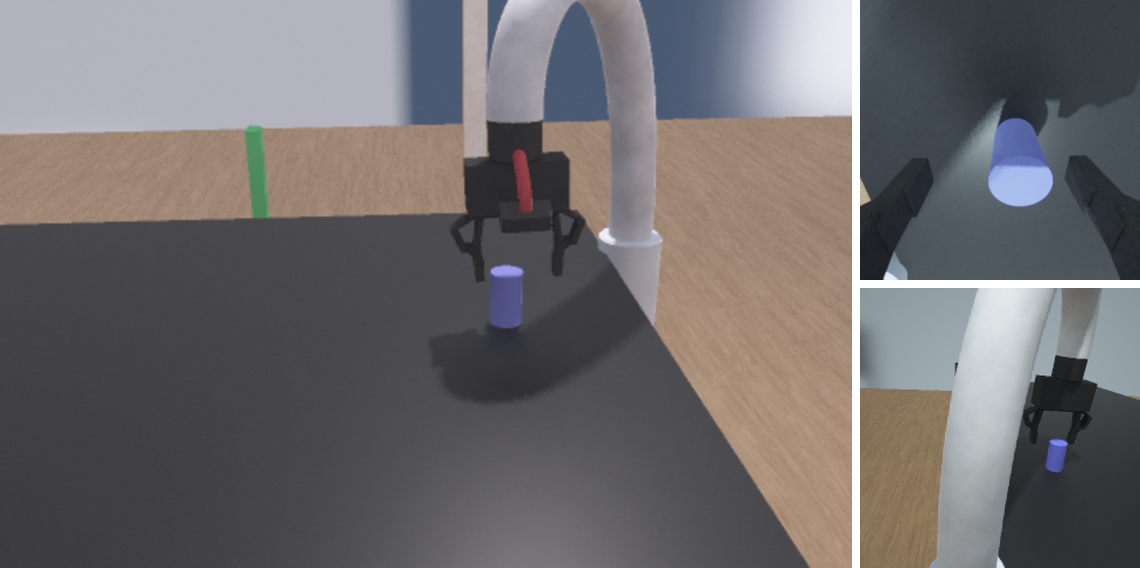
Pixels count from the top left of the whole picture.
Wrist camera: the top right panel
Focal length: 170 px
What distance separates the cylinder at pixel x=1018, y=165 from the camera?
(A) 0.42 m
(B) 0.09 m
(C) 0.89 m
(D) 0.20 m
(B) 0.09 m
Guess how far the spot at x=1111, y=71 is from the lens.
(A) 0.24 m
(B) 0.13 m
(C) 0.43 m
(B) 0.13 m
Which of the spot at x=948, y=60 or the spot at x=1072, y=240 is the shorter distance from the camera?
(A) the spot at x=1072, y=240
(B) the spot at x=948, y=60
(B) the spot at x=948, y=60
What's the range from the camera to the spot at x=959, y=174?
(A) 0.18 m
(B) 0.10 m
(A) 0.18 m
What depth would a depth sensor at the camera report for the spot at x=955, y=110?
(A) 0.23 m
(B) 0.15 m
(B) 0.15 m
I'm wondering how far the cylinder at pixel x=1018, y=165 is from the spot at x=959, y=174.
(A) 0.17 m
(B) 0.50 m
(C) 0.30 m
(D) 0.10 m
(D) 0.10 m
